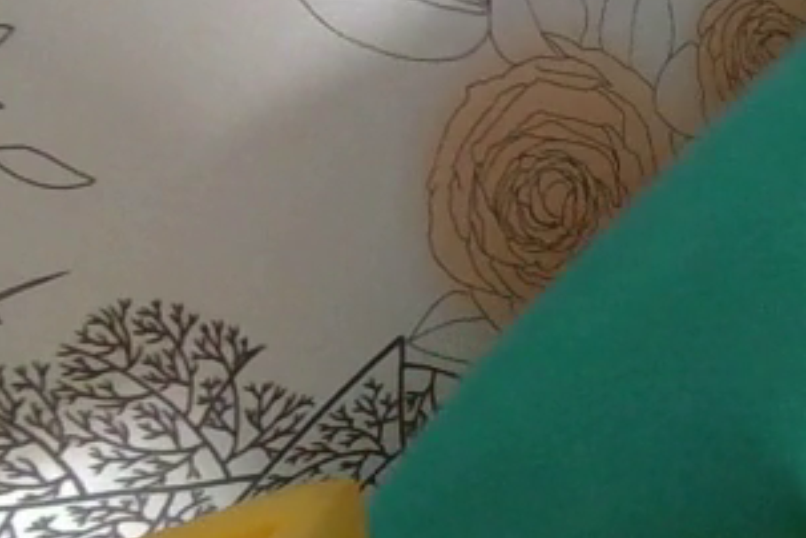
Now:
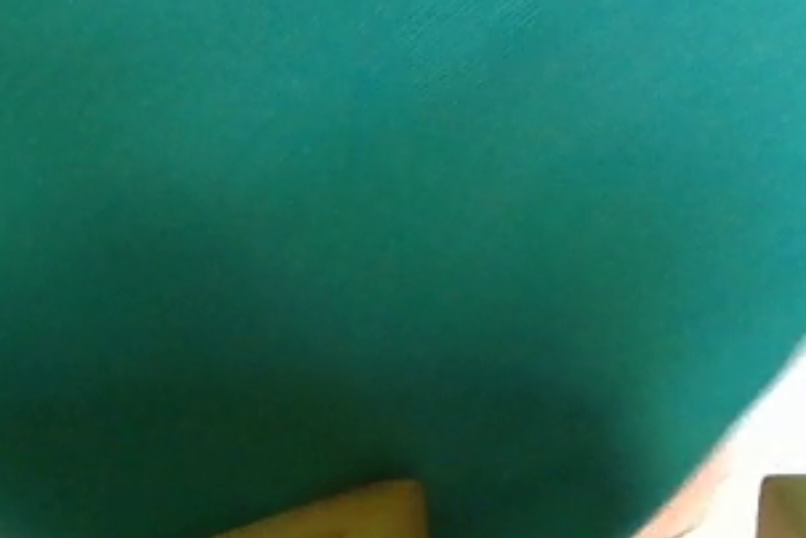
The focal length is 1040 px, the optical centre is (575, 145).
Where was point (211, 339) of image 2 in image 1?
out of view
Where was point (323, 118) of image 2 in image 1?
out of view
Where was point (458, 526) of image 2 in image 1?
moved
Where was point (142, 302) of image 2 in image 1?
out of view
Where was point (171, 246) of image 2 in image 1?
out of view
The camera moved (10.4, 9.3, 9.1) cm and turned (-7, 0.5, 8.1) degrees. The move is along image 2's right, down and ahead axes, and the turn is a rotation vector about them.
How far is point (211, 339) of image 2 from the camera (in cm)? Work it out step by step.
Same point in image 1: out of view, so can't triangulate
Depth by eye ≈ 9.0 cm
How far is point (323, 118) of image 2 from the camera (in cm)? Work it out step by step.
Same point in image 1: out of view, so can't triangulate
Depth by eye ≈ 9.5 cm
